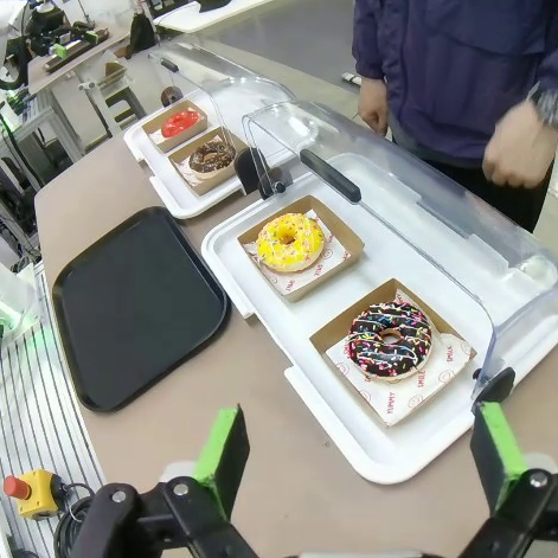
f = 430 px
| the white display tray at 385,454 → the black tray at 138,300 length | 17.7 inches |
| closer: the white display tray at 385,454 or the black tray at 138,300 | The white display tray |
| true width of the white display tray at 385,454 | 8.6 inches |
